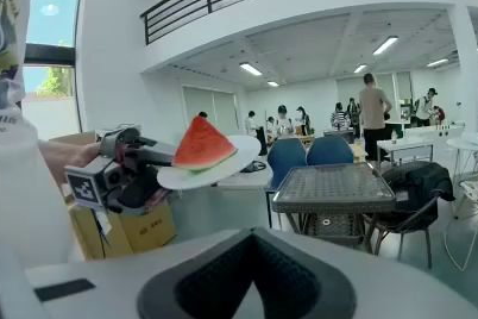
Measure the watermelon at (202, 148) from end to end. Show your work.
Actual span ≈ 6.7 cm
Edge pixels: (185, 168), (218, 130)
Span in pixels = √((218 - 185)² + (168 - 130)²) = 50 px
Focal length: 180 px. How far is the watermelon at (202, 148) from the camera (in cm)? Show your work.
Distance from the camera = focal length · actual span / span in pixels = 180 · 6.7 / 50 = 24.1 cm
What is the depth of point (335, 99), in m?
5.942
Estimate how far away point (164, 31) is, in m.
2.808
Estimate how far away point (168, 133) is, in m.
3.575
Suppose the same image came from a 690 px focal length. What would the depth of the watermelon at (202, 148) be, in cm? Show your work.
Distance from the camera = focal length · actual span / span in pixels = 690 · 6.7 / 50 = 92.5 cm
